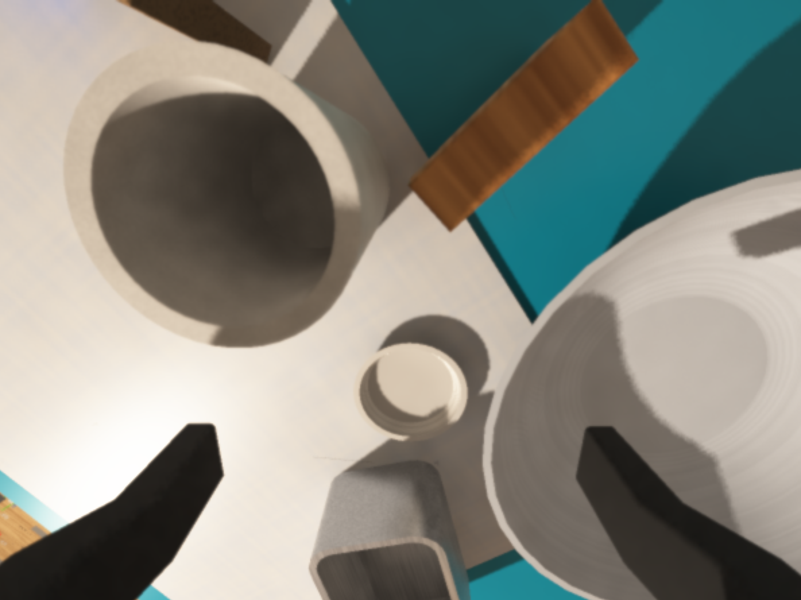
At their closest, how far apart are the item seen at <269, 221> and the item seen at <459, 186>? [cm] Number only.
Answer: 0.8
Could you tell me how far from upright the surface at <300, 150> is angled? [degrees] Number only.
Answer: 90
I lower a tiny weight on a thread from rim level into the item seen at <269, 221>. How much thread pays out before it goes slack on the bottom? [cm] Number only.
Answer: 7.8
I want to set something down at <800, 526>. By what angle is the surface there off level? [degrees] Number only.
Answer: 56
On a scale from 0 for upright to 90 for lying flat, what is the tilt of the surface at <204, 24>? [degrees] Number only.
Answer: 0
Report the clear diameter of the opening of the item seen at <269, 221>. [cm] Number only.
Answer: 4.6
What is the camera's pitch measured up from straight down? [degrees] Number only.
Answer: 19
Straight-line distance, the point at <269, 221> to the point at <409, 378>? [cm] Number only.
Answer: 8.8
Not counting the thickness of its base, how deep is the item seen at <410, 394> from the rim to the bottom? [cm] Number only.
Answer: 0.7
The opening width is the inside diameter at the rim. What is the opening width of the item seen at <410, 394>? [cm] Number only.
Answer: 4.5
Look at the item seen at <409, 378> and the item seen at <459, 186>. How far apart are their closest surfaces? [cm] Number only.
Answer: 5.3
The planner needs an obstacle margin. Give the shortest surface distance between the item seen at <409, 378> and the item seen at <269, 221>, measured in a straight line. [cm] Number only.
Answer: 4.2
